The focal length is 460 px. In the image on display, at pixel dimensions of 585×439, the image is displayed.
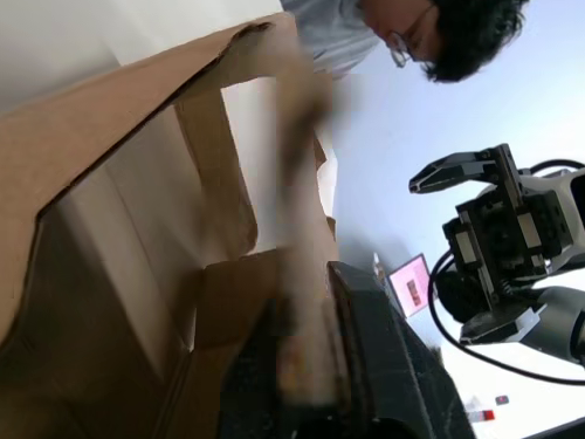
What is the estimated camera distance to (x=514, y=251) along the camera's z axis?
0.837ft

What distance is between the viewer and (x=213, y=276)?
0.519 feet

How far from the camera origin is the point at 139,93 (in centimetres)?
5.9

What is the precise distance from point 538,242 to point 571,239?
1.5cm

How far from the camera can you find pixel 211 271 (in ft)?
0.53

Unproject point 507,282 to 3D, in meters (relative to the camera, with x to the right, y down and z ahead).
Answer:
(0.123, 0.036, 0.266)

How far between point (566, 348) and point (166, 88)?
41.4 cm

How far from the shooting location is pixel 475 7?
85.1cm

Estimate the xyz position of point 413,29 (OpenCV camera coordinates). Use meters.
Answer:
(0.227, -0.356, 0.891)

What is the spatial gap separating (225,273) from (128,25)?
117mm

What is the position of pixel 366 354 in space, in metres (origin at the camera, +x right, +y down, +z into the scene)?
(0.010, 0.019, 0.064)

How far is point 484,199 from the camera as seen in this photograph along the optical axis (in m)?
0.26

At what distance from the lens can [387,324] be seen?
68mm

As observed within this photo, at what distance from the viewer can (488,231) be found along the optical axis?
0.26m

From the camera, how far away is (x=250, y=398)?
6.2cm
